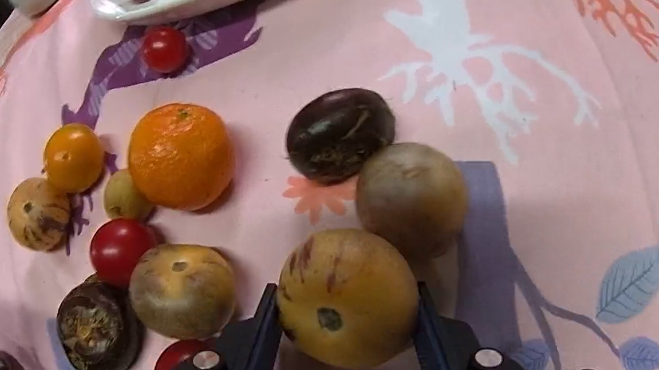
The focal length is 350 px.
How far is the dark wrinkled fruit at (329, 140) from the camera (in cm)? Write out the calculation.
Actual size ≈ 3.9 cm
Edge pixels: (297, 169), (380, 96)
Apparent size = √((380 − 297)² + (169 − 96)²) = 111 px
Distance from the camera = focal length × actual size / apparent size = 350 × 3.9 / 111 = 12.3 cm
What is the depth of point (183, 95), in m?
0.174
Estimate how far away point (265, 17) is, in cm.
18.6
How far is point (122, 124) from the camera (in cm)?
17.4
